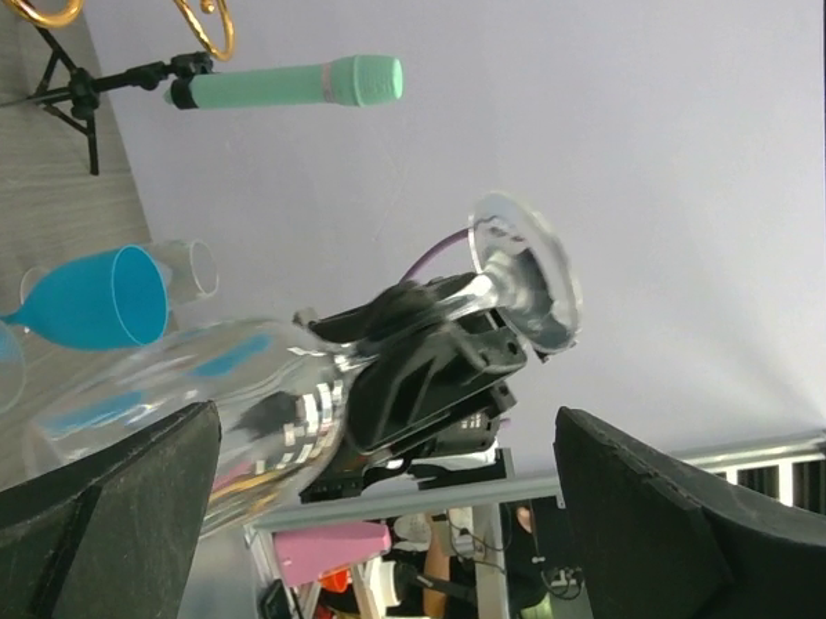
From the camera's view, to sweep the blue plastic goblet @ (95, 304) away from the gripper, do you sweep to the left? Return JSON.
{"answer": "yes"}

If the robot turns its camera a little to the right, does the blue plastic goblet @ (95, 304) move toward the middle of the view? Return JSON.
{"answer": "no"}

